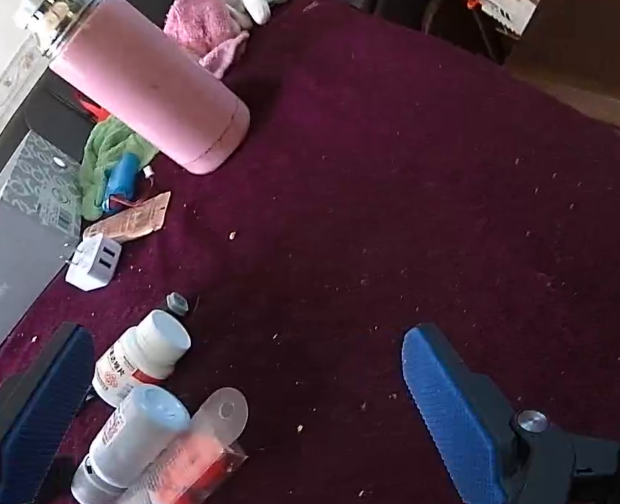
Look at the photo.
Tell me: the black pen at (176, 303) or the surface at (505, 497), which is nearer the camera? the surface at (505, 497)
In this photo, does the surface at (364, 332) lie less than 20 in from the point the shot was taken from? yes
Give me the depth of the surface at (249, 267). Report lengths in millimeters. 231 mm
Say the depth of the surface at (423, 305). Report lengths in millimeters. 160 mm
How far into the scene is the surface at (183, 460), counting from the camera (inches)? 6.9 in
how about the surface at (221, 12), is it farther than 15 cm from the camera yes
